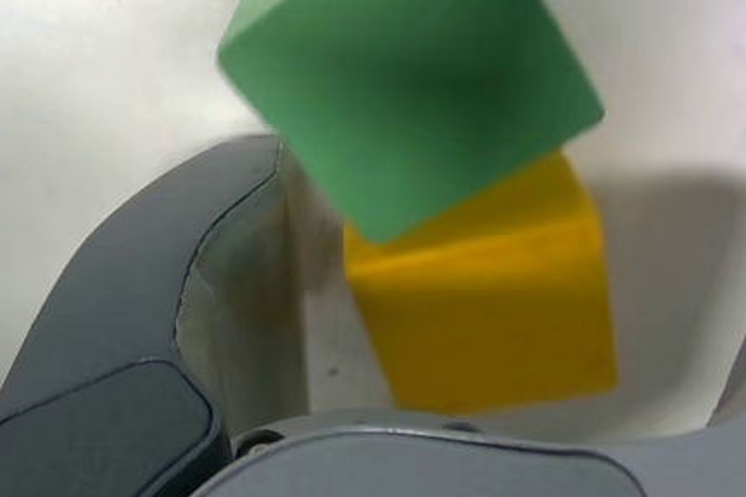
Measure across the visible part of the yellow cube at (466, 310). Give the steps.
Actual size ≈ 4.0 cm
Opposite edges: (373, 343), (605, 263)
Size in pixels = √((605 − 373)² + (343 − 263)²) = 245 px
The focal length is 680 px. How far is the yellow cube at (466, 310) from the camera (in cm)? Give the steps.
Depth = focal length × actual size / size in pixels = 680 × 4.0 / 245 = 11.1 cm
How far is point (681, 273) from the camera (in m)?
0.152
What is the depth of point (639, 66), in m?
0.128
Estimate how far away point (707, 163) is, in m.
0.137
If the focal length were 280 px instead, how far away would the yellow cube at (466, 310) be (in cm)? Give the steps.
Depth = focal length × actual size / size in pixels = 280 × 4.0 / 245 = 4.6 cm
